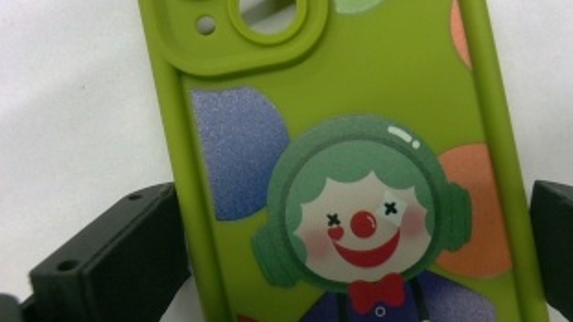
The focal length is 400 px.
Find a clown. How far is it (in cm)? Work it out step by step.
Location: (369, 212)
Edges: (274, 284), (465, 242)
Span in the image = √((465 - 274)² + (284 - 242)²) = 196 px
Physical span ≈ 4.5 cm
Depth = focal length × physical span / span in the image = 400 × 4.5 / 196 = 9.2 cm
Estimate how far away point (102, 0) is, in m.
0.100
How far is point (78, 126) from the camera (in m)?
0.100
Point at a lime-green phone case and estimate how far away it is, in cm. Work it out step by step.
Location: (323, 52)
Edges: (181, 203), (512, 137)
Span in the image = √((512 - 181)² + (203 - 137)²) = 338 px
Physical span ≈ 7.6 cm
Depth = focal length × physical span / span in the image = 400 × 7.6 / 338 = 9.0 cm
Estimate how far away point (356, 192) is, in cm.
9.2
